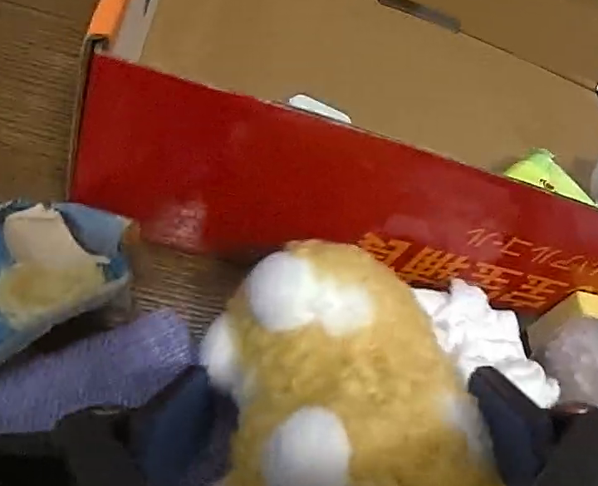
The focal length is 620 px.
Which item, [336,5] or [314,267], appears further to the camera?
[336,5]

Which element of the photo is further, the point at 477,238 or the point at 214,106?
the point at 477,238

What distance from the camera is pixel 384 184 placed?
170 mm

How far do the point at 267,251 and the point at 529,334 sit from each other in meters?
0.115

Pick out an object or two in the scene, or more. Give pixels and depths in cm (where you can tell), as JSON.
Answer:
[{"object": "green tissue pack", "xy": [547, 174]}, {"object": "purple cloth", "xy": [57, 380], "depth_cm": 15.1}]

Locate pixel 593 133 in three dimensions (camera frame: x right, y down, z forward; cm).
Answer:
(19.6, -7.3, 37.9)

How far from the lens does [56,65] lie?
0.232m

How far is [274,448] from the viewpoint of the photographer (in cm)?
11.4

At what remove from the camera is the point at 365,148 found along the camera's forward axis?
0.159 m

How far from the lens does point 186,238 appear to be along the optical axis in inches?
7.60

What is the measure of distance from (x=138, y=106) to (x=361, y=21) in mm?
227

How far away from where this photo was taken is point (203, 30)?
10.99 inches

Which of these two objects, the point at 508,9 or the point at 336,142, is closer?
the point at 336,142

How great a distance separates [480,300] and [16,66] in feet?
0.642

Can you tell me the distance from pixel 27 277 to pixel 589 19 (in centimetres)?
38.2

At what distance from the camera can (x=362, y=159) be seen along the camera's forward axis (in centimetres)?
16.2

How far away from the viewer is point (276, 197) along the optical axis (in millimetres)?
175

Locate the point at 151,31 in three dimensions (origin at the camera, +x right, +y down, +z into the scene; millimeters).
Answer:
(-67, -94, 264)
